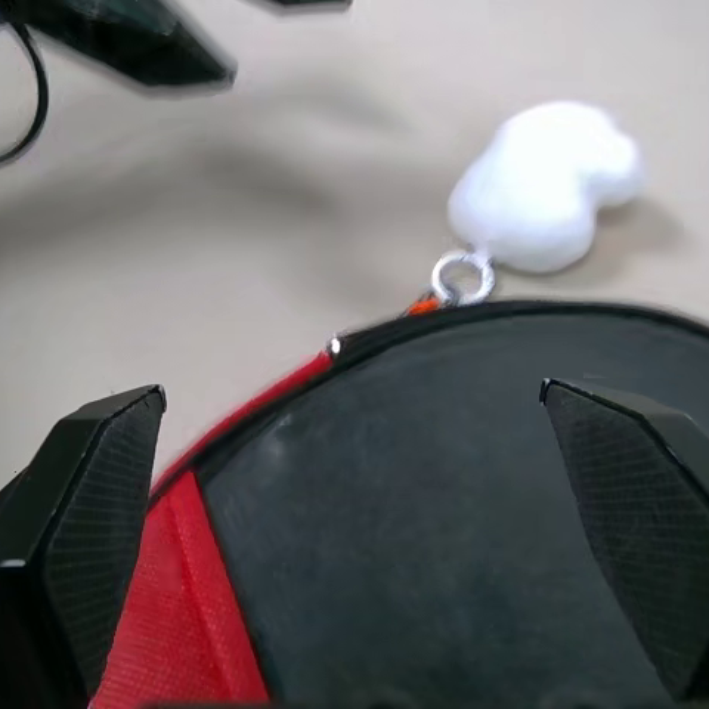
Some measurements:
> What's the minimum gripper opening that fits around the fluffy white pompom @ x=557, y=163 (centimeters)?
About 7 cm
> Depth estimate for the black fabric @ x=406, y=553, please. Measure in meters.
About 0.14 m
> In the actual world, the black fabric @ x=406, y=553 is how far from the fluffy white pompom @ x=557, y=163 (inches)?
About 6 in
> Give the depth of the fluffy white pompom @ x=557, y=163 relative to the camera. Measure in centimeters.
About 21 cm
